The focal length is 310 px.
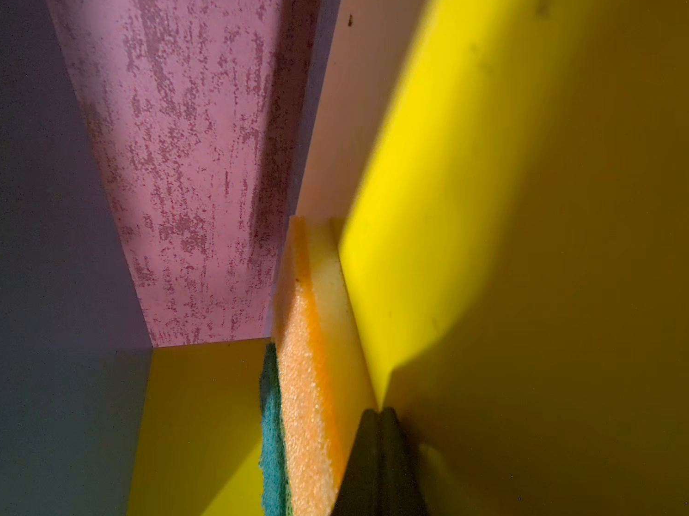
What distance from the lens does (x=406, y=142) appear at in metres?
0.089

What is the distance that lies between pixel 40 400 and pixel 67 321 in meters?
0.037

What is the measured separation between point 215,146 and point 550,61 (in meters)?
0.350

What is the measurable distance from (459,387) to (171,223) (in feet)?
1.366

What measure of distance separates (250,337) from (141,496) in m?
0.366

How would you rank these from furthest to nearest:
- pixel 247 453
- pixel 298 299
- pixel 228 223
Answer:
pixel 228 223 → pixel 247 453 → pixel 298 299

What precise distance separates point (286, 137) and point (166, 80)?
116 mm

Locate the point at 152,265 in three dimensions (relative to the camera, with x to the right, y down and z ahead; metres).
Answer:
(-0.256, 0.008, 0.447)

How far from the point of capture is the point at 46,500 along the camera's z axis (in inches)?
6.44

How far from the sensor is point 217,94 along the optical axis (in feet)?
1.000

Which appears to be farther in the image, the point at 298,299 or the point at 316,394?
the point at 298,299

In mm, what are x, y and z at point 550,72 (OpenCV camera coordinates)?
(34, -29, 48)

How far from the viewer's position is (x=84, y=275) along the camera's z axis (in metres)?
0.196

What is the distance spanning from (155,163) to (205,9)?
0.153 meters

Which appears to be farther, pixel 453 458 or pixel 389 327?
pixel 389 327

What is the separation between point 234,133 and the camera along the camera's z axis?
1.105ft

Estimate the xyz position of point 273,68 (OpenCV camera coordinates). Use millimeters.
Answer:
(-66, -170, 299)

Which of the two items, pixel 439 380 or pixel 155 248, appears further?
pixel 155 248

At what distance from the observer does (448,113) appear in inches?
2.80

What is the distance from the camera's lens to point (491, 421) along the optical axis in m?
0.060

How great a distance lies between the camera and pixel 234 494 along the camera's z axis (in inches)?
11.78

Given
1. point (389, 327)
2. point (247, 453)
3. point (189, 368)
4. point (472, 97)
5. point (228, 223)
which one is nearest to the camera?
point (472, 97)

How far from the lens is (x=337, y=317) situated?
12.3cm
